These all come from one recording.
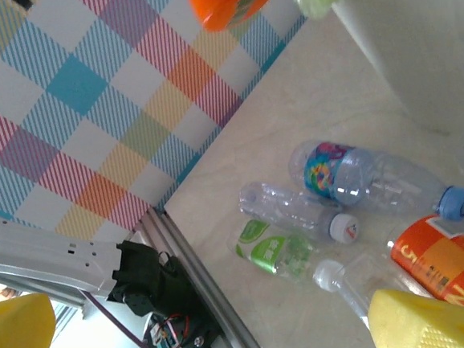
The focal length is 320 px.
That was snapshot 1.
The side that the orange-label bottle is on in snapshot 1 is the right.
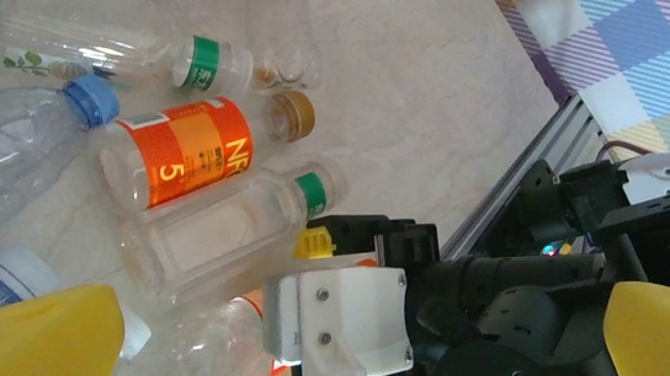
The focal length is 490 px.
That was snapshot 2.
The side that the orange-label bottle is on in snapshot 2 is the left.
